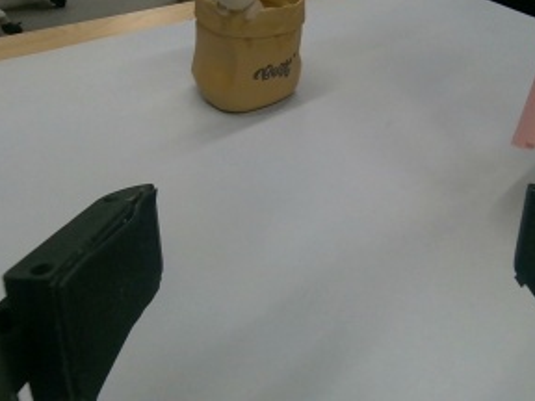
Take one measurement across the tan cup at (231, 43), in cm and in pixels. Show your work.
Real span: about 7.3 cm
Opposite edges: (195, 41), (297, 47)
Span in pixels = sqrt((297 - 195)^2 + (47 - 41)^2) = 102 px
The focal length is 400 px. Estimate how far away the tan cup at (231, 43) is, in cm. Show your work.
Depth = focal length * real span / span in pixels = 400 * 7.3 / 102 = 28.6 cm
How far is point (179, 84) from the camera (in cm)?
33.1
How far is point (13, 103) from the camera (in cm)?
29.3
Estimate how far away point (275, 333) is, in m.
0.18
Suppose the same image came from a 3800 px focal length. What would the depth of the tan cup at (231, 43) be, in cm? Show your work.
Depth = focal length * real span / span in pixels = 3800 * 7.3 / 102 = 272.0 cm
